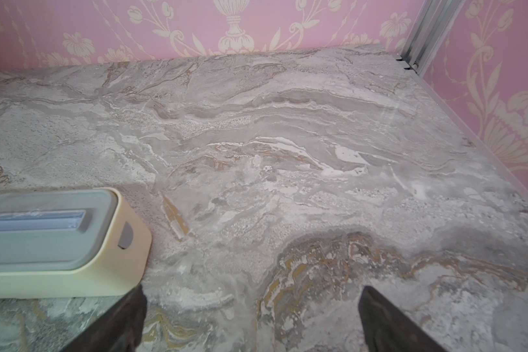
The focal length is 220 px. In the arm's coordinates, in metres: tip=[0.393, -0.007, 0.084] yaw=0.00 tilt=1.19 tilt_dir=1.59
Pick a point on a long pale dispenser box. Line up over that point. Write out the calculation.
Long pale dispenser box: pixel (53, 244)
Where the gripper would land: (255, 329)
Gap right in the image ≈ -0.115 m
Gap up in the image ≈ 0.030 m
Image right, in the arm's axes = (cos(yaw), sin(yaw)) = (cos(0.00), sin(0.00)) = (1.000, 0.000)
Image up, in the arm's axes = (-sin(yaw), cos(yaw)) = (0.000, 1.000)
Move = gap right * image right + gap up * image up = -0.115 * (1.000, 0.000) + 0.030 * (0.000, 1.000) = (-0.115, 0.030) m
New position = tip + move = (0.393, -0.007) + (-0.115, 0.030) = (0.278, 0.023) m
Distance to move = sqrt((-0.115)^2 + 0.030^2) = 0.119 m
Lined up already (within 0.02 m)? 0.119 >= 0.02, so no
